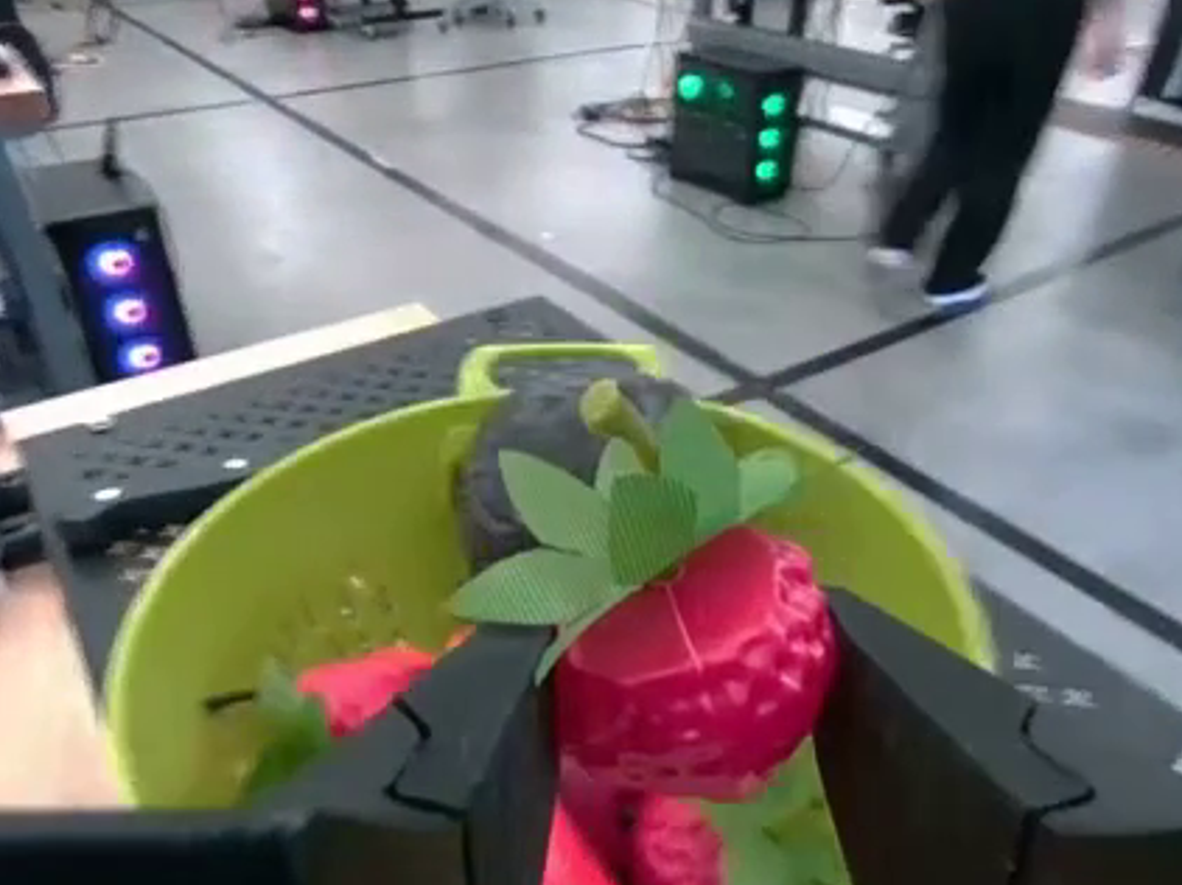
- If I'm looking through this camera, how far away is the red strawberry at pixel x=696, y=676?
Options: 88 mm | 146 mm | 52 mm
- 88 mm
- Is the red strawberry at pixel x=696, y=676 more than 10 mm in width?
Options: Yes | No
- Yes
